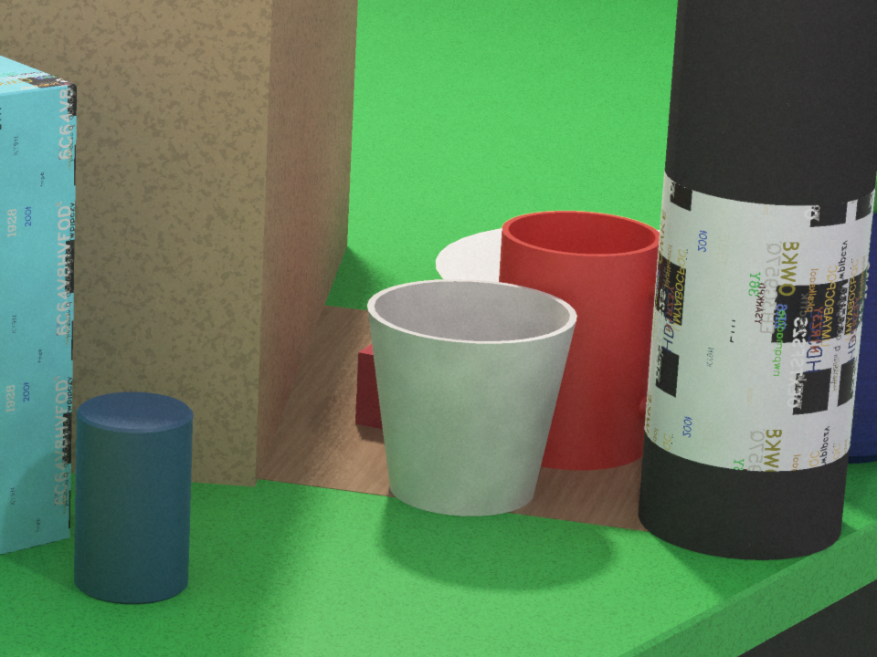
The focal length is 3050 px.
1. Q: distance between the spot at pixel (466,363) and the spot at pixel (192,109)?
A) 0.7ft B) 0.5ft C) 0.4ft
B) 0.5ft
2. For the log: distance between the cup located at (467,391) and the cylinder located at (132,497)?
A) 0.8ft B) 0.5ft C) 1.2ft
B) 0.5ft
3. Compute the norm of the vector from the spot at pixel (234,234) to the spot at pixel (160,234).
0.1ft
